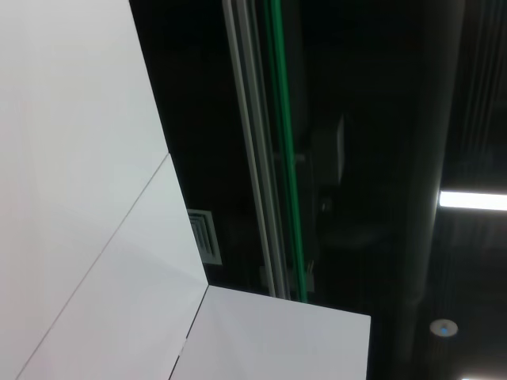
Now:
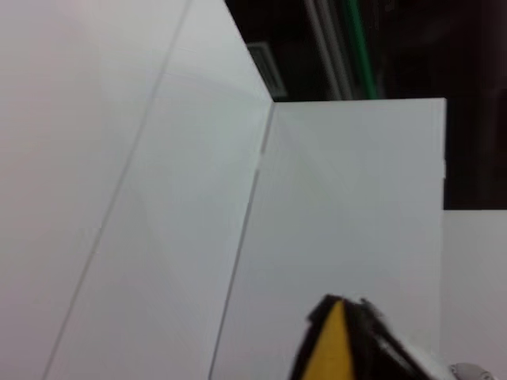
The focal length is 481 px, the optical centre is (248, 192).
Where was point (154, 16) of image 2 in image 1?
[113, 195]
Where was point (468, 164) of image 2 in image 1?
[385, 366]
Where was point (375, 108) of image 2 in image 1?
[306, 312]
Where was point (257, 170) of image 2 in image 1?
[179, 356]
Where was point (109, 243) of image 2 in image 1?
out of view
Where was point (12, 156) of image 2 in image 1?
out of view
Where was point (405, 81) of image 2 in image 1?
[333, 274]
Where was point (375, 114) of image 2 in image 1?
[306, 318]
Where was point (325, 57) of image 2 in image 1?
[263, 237]
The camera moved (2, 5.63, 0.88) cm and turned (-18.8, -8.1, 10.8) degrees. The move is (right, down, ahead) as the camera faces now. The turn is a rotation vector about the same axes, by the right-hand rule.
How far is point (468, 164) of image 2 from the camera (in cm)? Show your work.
In image 1: (385, 366)
Lens distortion: small
Without the rotation = (385, 366) rotated by (18.8, 8.1, -10.8) degrees = (469, 172)
Shift in y = 172 - 164 = 8 px, too small to triangulate
Depth: about 401.5 cm
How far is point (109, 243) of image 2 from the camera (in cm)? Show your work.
In image 1: out of view, so can't triangulate
Depth: about 65.4 cm
